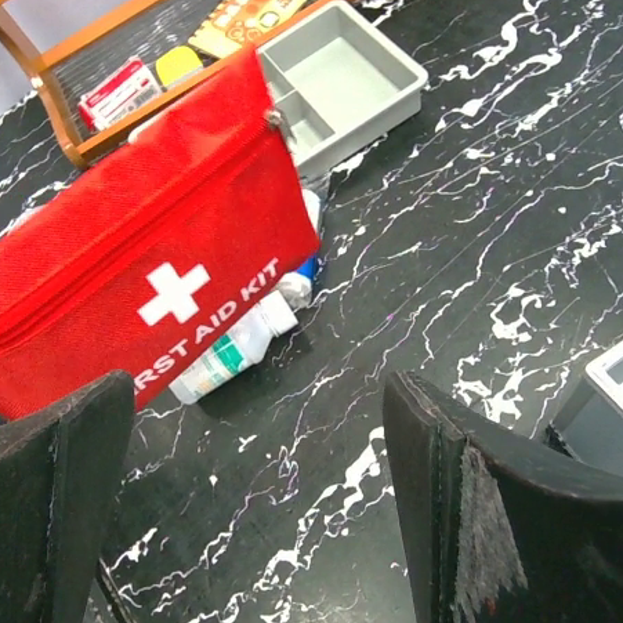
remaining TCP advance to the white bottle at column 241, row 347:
13.9cm
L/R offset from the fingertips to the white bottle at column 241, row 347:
left: 2.1cm
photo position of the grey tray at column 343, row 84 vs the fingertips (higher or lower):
higher
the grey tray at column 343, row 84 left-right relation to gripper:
right
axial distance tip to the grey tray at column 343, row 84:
39.8cm
